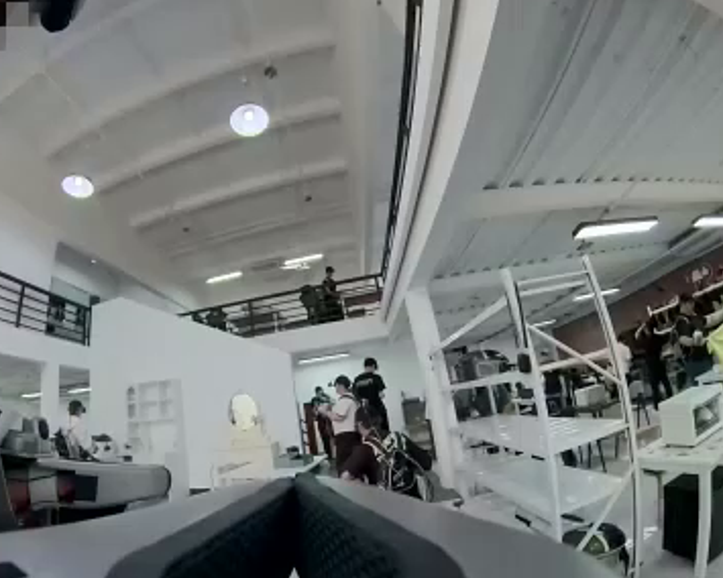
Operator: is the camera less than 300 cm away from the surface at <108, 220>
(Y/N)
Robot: N
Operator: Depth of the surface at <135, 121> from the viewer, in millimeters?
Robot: 4172
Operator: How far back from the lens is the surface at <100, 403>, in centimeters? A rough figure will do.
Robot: 380
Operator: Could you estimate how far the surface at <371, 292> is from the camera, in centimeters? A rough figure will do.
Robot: 653
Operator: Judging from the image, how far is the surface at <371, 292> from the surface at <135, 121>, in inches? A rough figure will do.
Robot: 220
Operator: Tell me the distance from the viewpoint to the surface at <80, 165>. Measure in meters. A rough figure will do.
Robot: 4.36
